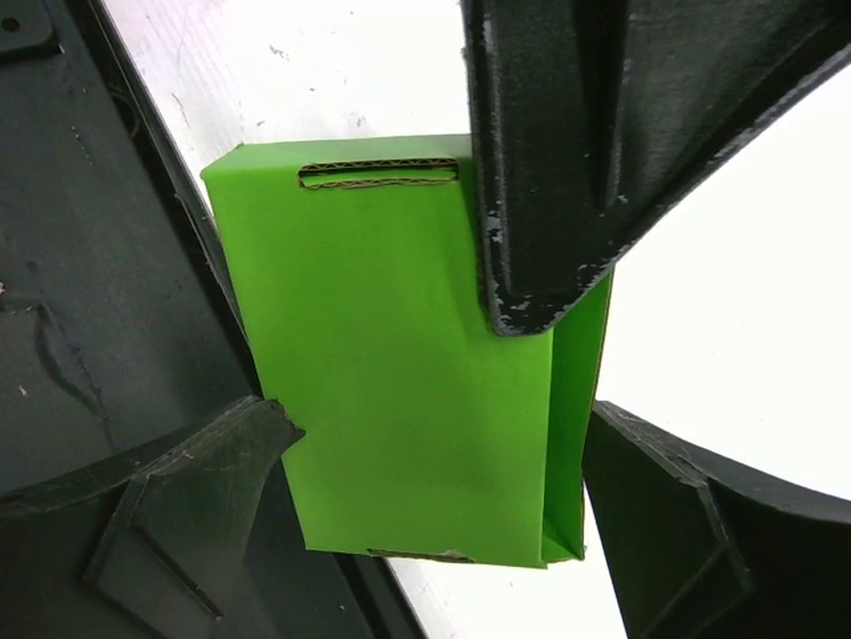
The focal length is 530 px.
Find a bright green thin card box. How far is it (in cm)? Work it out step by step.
Position in the image: (439, 449)
Opposite edges: (255, 361), (600, 346)
Apparent size = √((600 - 255)² + (361 - 346)²) = 345 px
True size ≈ 8.7 cm
Distance from the camera = focal length × true size / apparent size = 530 × 8.7 / 345 = 13.4 cm
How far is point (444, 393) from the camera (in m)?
0.135
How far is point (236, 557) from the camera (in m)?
0.119
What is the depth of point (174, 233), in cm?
24.3
